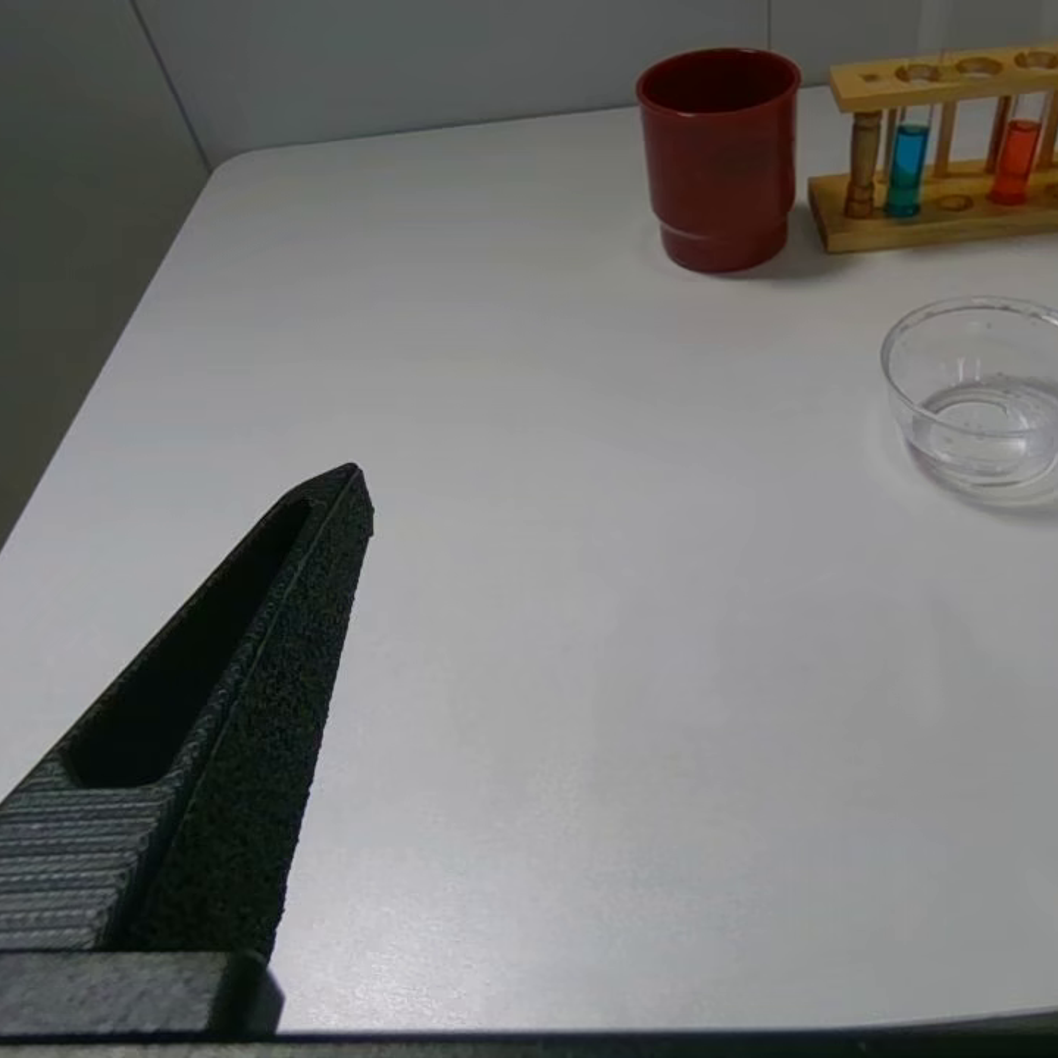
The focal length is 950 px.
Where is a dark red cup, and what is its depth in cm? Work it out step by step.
Pixel: (719, 207)
Opposite edges: (647, 160), (792, 160)
Size in pixels = 792 - 647 = 145 px
Actual size ≈ 7.2 cm
Depth = focal length · actual size / size in pixels = 950 · 7.2 / 145 = 47.2 cm
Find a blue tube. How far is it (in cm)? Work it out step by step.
Pixel: (908, 141)
Opposite edges: (901, 216), (912, 124)
Size in pixels = √((912 - 901)² + (216 - 124)²) = 93 px
Actual size ≈ 4.5 cm
Depth = focal length · actual size / size in pixels = 950 · 4.5 / 93 = 46.0 cm
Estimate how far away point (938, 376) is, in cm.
42.3
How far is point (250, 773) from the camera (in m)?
0.09
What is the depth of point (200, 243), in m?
0.57
